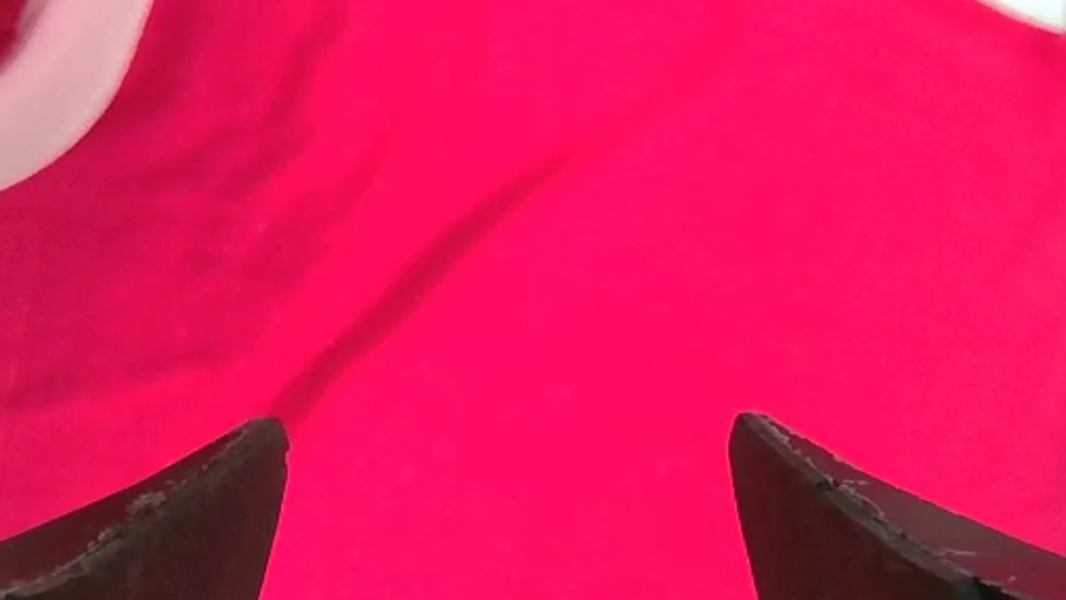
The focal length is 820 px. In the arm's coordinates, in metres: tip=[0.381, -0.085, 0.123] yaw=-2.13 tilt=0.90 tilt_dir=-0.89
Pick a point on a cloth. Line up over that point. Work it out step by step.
Cloth: pixel (519, 156)
Going straight down, the gripper lands at: (370, 380)
Error right in the picture ~ 0.049 m
Error up in the picture ~ 0.071 m
Picture right, in the arm's axes = (cos(yaw), sin(yaw)) = (cos(-2.13), sin(-2.13)) = (-0.531, -0.848)
Picture up, in the arm's axes = (-sin(yaw), cos(yaw)) = (0.848, -0.531)
Move = error right * picture right + error up * picture up = 0.049 * (-0.531, -0.848) + 0.071 * (0.848, -0.531) = (0.034, -0.079) m
Target = tip + move = (0.381, -0.085) + (0.034, -0.079) = (0.415, -0.164) m
Distance to move = sqrt(0.034**2 + (-0.079)**2) = 0.086 m
Lined up before the move (within 0.02 m)? 0.086 >= 0.02, so no
